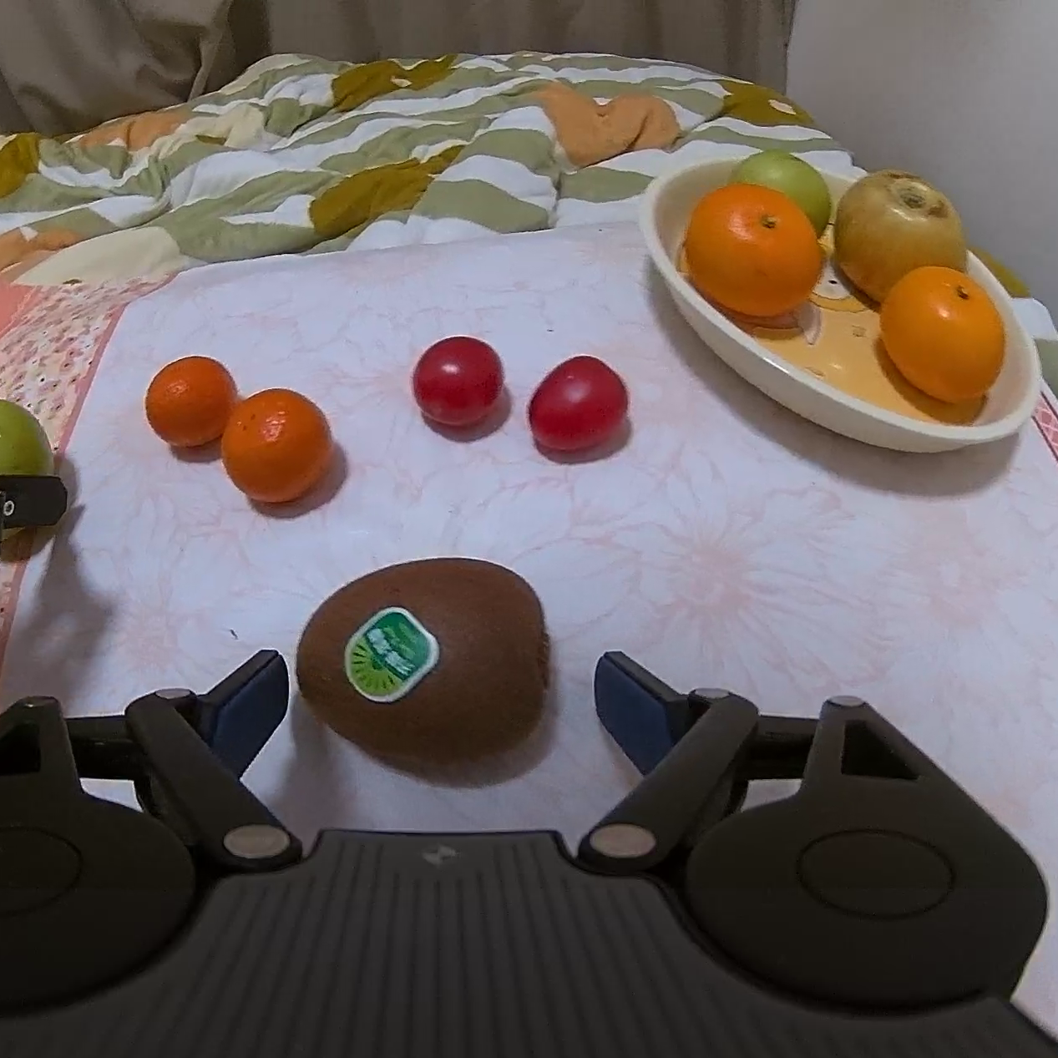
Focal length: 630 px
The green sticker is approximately 0.8 inches in width.
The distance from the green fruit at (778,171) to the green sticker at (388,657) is 10.4 inches.
